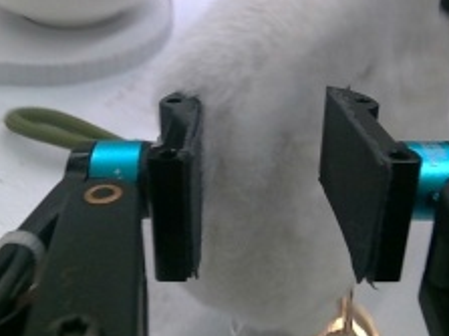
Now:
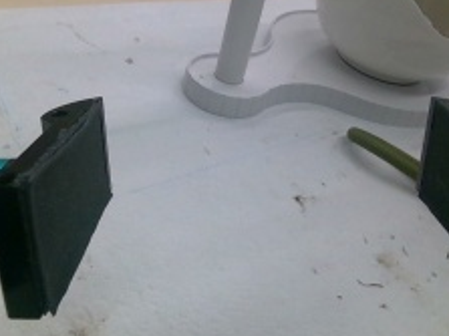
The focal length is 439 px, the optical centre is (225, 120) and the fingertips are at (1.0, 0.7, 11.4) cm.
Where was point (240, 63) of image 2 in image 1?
out of view
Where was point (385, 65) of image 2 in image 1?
[62, 10]
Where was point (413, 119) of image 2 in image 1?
[105, 68]
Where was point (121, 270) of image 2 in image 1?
out of view
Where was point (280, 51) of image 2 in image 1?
out of view
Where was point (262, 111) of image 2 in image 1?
out of view
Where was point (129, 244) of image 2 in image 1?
out of view
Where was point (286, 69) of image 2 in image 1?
out of view
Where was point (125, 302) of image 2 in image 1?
out of view
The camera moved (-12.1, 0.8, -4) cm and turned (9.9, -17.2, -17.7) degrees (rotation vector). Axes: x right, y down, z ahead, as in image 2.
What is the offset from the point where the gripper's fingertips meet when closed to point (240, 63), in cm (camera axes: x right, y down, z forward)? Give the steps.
Match in image 1: out of view, so can't triangulate
Depth: about 28.3 cm
Right of the camera = (x - centre x) * depth / focal length = (240 - 225) * 28.3 / 439 = 1.0 cm
Down from the camera = (y - centre y) * depth / focal length = (63 - 120) * 28.3 / 439 = -3.7 cm
From the fingertips = (right, down, depth) - fingertips = (1.0, -3.7, 28.3) - (1.0, 0.7, 11.4) = (0.0, -4.4, 16.9) cm
Between the fingers? no
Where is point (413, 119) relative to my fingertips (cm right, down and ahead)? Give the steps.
Match in image 1: (105, 68)
Lens distortion: small
Without the rotation = (105, 68) rotated by (-9.9, 17.2, 17.7) degrees = (247, 131)
Shift in x = 247 - 413 = -166 px
Pixels from centre = 247 - 225 = 22 px
Depth = (focal length * move right - pixels from centre * move ahead) / shift = (439 * (-12.1) - 22 * (-4)) / (-166) = (-5311.9 - (-88)) / (-166) = -5223.9 / (-166) = 31.5 cm
Right of the camera = (x - centre x) * depth / focal length = (413 - 225) * 31.5 / 439 = 13.5 cm
Down from the camera = (y - centre y) * depth / focal length = (119 - 120) * 31.5 / 439 = -0.1 cm
From the fingertips = (right, down, depth) - fingertips = (13.5, -0.1, 31.5) - (1.0, 0.7, 11.4) = (12.5, -0.8, 20.1) cm
Between the fingers? no
